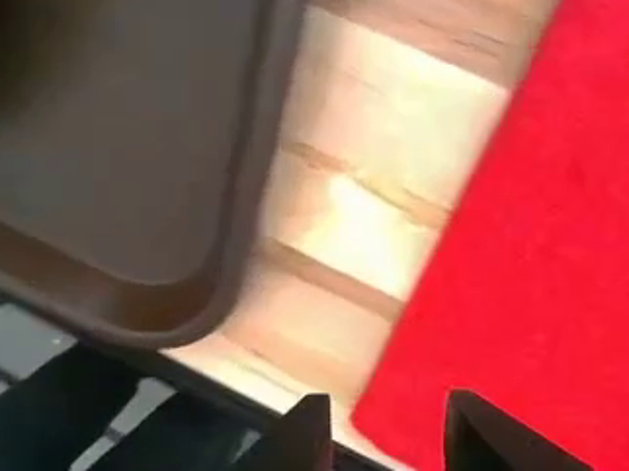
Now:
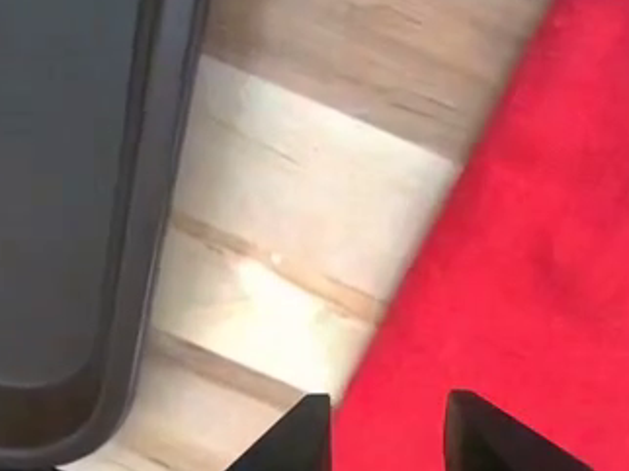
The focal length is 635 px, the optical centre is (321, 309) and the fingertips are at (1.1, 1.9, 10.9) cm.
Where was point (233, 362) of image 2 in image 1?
[322, 264]
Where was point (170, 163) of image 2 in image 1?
[283, 88]
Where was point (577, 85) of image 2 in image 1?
[605, 21]
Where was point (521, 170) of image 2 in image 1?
[559, 95]
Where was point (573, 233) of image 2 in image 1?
[602, 151]
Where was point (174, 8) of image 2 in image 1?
out of view
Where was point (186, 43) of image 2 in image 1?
out of view
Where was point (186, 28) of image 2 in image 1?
out of view
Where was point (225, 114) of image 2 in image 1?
[325, 52]
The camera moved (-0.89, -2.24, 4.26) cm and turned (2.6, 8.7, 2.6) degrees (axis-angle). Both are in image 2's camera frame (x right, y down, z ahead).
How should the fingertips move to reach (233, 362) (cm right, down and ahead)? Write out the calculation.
Match in image 1: (322, 264)
Lens distortion: small
With the camera's turn undone = (322, 264) rotated by (-2.6, -8.7, -2.6) degrees = (224, 295)
Shift in y = 295 - 362 = -67 px
Pixels from centre = 295 - 309 = -14 px
Depth = (focal length * move down - pixels from centre * move ahead) / shift = (635 * (-2.24) - (-14) * 4.26) / (-67) = (-1422.4 - (-59.64)) / (-67) = -1362.76 / (-67) = 20.3 cm
Right of the camera = (x - centre x) * depth / focal length = (233 - 321) * 20.3 / 635 = -2.8 cm
Down from the camera = (y - centre y) * depth / focal length = (362 - 309) * 20.3 / 635 = 1.7 cm
From the fingertips = (right, down, depth) - fingertips = (-2.8, 1.7, 20.3) - (1.1, 1.9, 10.9) = (-3.9, -0.2, 9.4) cm
If I closed now, would that point be between the fingertips? no
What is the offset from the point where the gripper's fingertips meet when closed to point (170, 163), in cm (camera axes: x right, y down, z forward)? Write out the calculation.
Match in image 1: (283, 88)
Lens distortion: small
With the camera's turn undone = (283, 88) rotated by (-2.6, -8.7, -2.6) degrees = (176, 120)
Shift in y = 120 - 163 = -43 px
Pixels from centre = 120 - 309 = -189 px
Depth = (focal length * move down - pixels from centre * move ahead) / shift = (635 * (-2.24) - (-189) * 4.26) / (-43) = (-1422.4 - (-805.14)) / (-43) = -617.26 / (-43) = 14.4 cm
Right of the camera = (x - centre x) * depth / focal length = (170 - 321) * 14.4 / 635 = -3.4 cm
Down from the camera = (y - centre y) * depth / focal length = (163 - 309) * 14.4 / 635 = -3.3 cm
From the fingertips = (right, down, depth) - fingertips = (-3.4, -3.3, 14.4) - (1.1, 1.9, 10.9) = (-4.5, -5.2, 3.5) cm
If I closed now, would that point be between the fingertips? no
